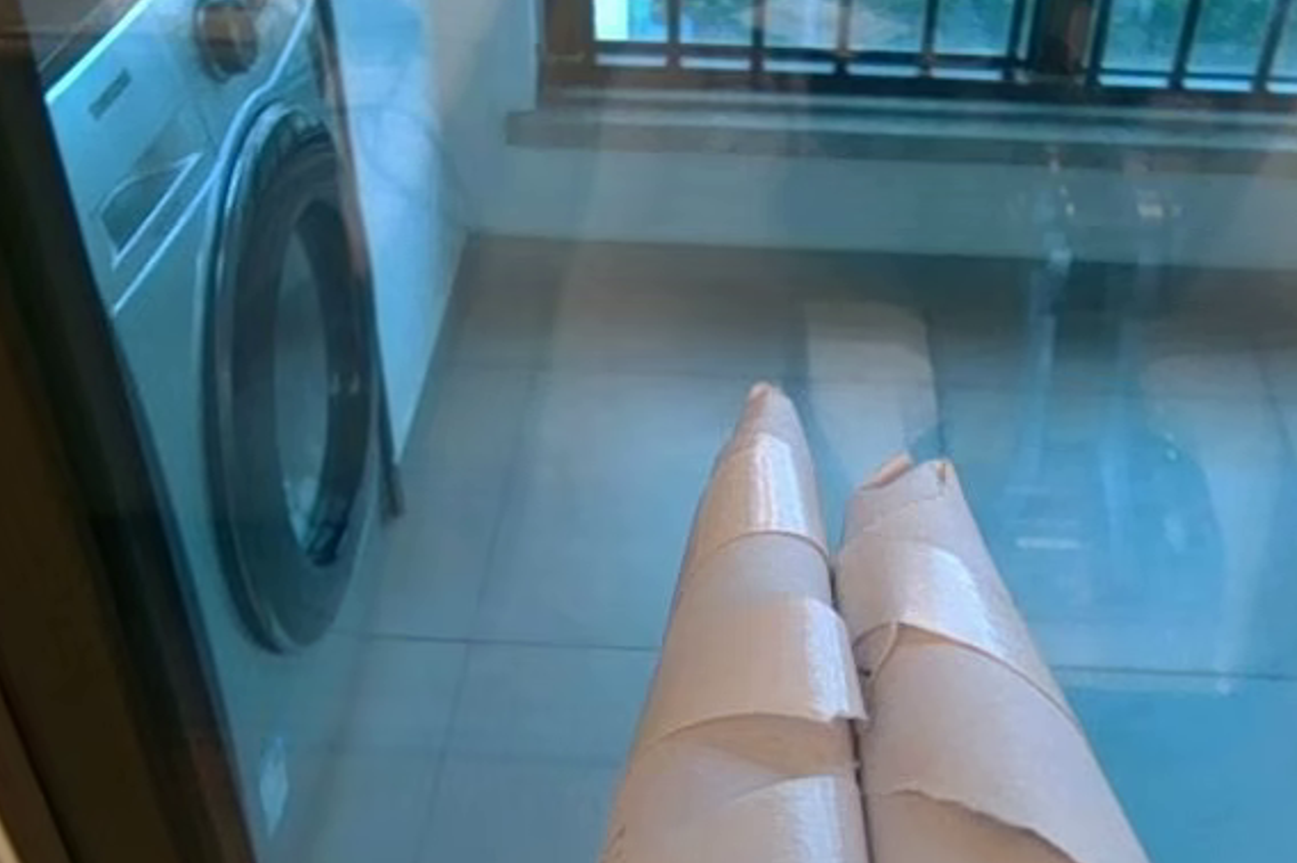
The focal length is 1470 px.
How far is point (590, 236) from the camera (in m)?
0.634
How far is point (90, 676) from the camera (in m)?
0.747
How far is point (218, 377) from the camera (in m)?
0.686
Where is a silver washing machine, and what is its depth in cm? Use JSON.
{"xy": [186, 103], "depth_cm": 59.2}
